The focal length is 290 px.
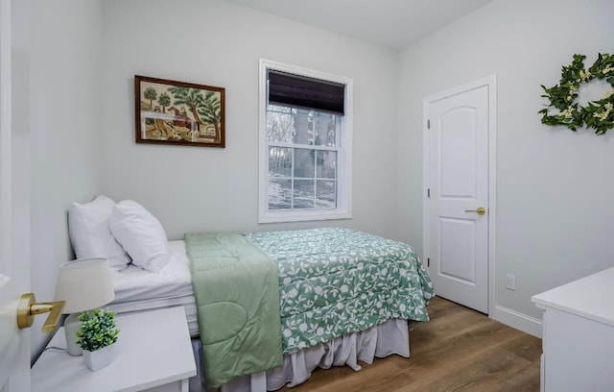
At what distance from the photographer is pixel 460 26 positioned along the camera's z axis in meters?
2.97

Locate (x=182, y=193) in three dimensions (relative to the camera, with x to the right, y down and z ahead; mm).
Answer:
(-1118, -22, 2650)

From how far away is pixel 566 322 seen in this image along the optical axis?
1.10 meters

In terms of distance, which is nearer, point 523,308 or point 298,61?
point 523,308

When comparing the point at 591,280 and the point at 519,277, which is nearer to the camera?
the point at 591,280

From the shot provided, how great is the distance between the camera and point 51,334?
1234 millimetres

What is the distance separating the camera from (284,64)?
9.95 feet

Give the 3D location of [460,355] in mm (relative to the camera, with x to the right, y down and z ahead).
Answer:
(1086, 1127, 2078)

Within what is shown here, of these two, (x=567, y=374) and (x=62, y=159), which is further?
(x=62, y=159)

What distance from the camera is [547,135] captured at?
231 cm

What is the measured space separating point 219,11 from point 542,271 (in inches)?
141

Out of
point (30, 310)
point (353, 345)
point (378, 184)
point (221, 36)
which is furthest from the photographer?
point (378, 184)

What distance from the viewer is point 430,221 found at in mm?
3309

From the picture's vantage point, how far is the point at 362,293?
1.96 meters

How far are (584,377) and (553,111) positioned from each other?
2.00m

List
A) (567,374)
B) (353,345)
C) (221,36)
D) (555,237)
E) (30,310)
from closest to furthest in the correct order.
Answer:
(30,310) → (567,374) → (353,345) → (555,237) → (221,36)

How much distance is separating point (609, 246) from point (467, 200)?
1.07 meters

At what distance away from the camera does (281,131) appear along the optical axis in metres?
3.18

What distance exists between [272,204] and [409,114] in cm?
198

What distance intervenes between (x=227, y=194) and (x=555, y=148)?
276 centimetres

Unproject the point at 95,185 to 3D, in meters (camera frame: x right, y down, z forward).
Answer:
(-1.59, -0.08, 2.22)

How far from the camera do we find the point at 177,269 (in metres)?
1.66

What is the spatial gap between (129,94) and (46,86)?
1338mm
